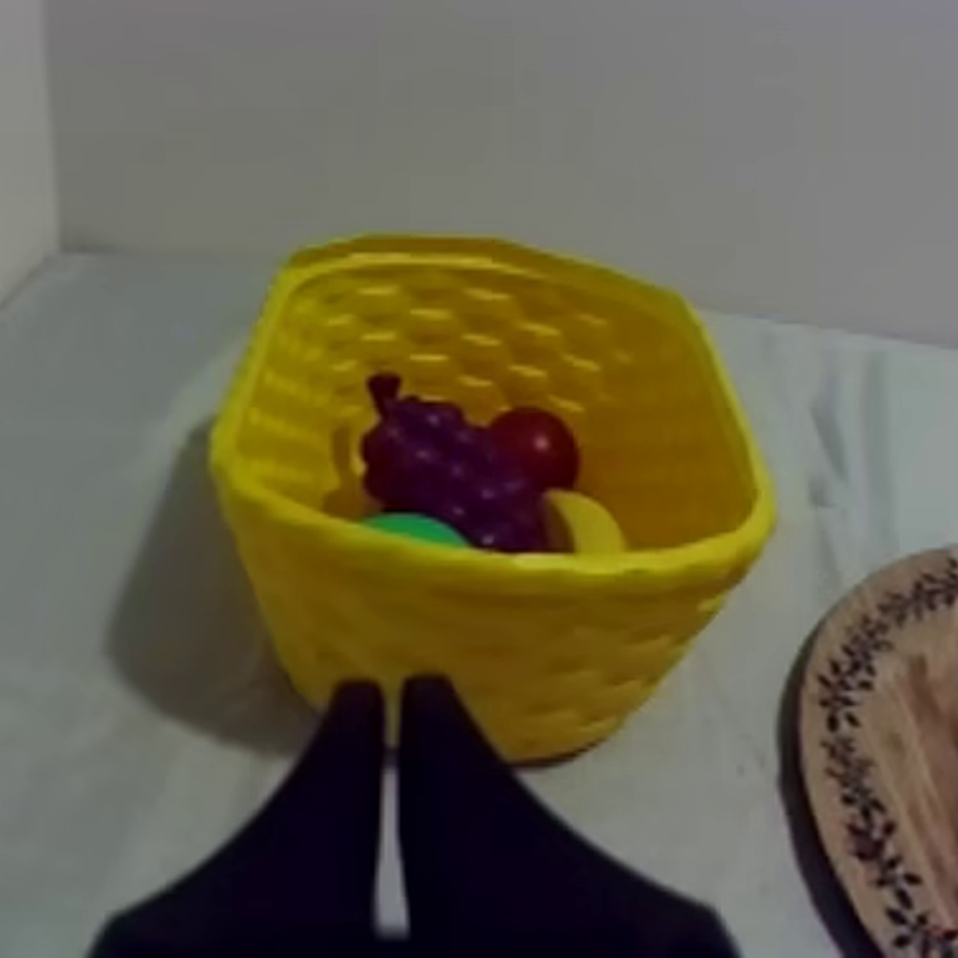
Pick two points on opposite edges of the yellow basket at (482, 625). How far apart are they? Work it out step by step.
Actual size: about 18.6 cm
Edge pixels: (217, 417), (749, 568)
Size in the image = sqrt((749 - 217)^2 + (568 - 417)^2) = 553 px
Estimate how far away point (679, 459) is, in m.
0.397
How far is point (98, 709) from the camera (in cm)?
37.0
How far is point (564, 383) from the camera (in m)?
0.488
